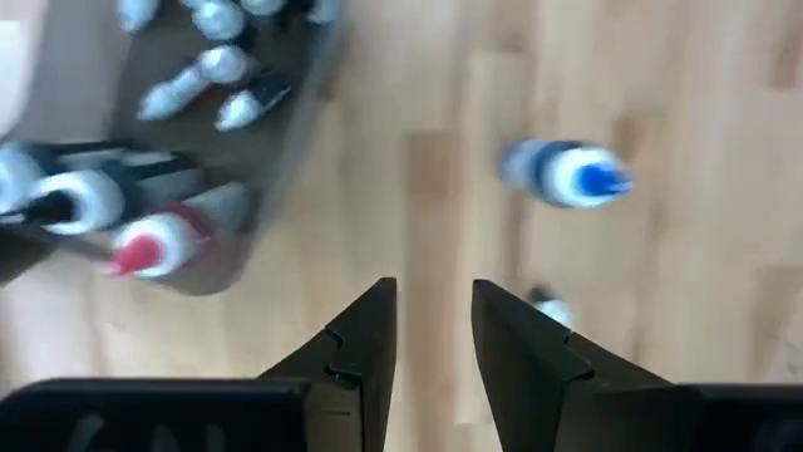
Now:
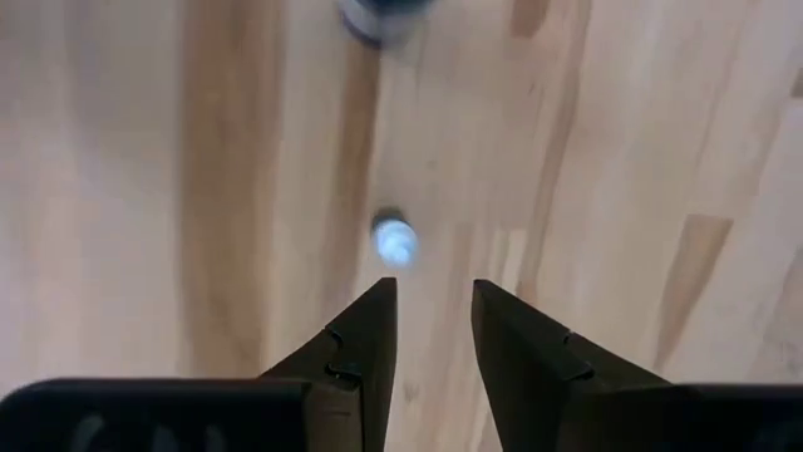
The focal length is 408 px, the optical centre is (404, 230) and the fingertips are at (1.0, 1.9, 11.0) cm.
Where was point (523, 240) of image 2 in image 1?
[636, 300]
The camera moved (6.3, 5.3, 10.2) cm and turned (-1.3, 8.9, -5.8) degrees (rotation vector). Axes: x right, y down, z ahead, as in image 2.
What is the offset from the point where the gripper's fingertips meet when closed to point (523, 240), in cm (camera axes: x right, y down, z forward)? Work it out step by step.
In image 1: (636, 300)
Lens distortion: small
Without the rotation = (636, 300) rotated by (1.3, -8.9, 5.8) degrees = (551, 304)
Parallax in y = 304 - 240 = 64 px
Pixels from centre = 304 - 230 = 74 px
Depth = (focal length · move down - pixels from centre · move ahead) / parallax = (408 · 5.3 - 74 · 10.2) / 64 = (2162.4 - 754.8) / 64 = 1407.6 / 64 = 22.0 cm
Right of the camera = (x - centre x) · depth / focal length = (523 - 404) · 22.0 / 408 = 6.4 cm
Down from the camera = (y - centre y) · depth / focal length = (240 - 230) · 22.0 / 408 = 0.5 cm
From the fingertips = (right, down, depth) - fingertips = (6.4, 0.5, 22.0) - (1.0, 1.9, 11.0) = (5.4, -1.4, 11.0) cm
Between the fingers? no
